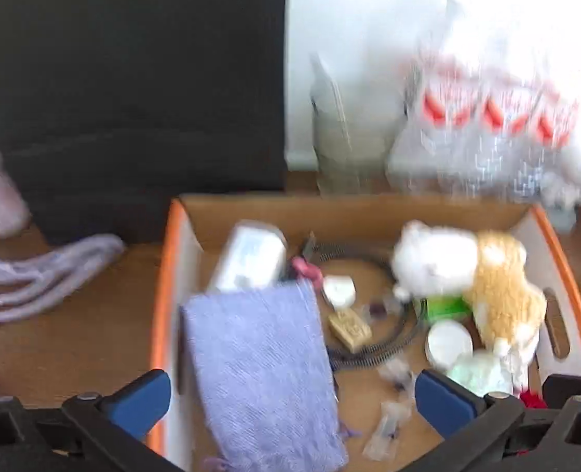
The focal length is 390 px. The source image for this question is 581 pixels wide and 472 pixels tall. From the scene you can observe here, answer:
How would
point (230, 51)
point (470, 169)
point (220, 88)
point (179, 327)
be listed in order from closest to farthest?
point (230, 51) → point (220, 88) → point (179, 327) → point (470, 169)

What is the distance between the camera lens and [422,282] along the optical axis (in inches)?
11.19

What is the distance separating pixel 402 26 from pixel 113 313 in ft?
1.206

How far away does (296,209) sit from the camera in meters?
0.318

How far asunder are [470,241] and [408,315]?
8.3 cm

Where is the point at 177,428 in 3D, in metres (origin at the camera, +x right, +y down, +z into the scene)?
(-0.077, 0.128, 0.231)

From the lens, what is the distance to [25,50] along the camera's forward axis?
0.199 m

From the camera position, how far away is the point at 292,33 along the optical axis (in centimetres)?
31.8

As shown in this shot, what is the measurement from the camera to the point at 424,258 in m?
0.281

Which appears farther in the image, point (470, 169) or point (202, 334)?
point (470, 169)

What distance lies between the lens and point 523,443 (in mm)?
74

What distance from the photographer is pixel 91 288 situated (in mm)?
334

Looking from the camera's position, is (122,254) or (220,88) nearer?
(220,88)

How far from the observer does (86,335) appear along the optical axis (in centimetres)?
30.6

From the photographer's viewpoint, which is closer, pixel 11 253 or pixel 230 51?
pixel 230 51

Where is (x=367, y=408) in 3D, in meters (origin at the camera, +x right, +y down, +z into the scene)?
(0.061, 0.134, 0.277)

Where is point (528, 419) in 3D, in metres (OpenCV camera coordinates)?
(0.060, 0.044, 0.076)

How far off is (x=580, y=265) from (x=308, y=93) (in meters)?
0.371

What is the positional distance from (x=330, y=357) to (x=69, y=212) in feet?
0.898

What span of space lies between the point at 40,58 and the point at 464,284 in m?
0.359

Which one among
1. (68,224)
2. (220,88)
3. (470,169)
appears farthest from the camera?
(470,169)

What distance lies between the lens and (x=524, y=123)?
0.317 m

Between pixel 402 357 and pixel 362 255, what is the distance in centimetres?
10.3
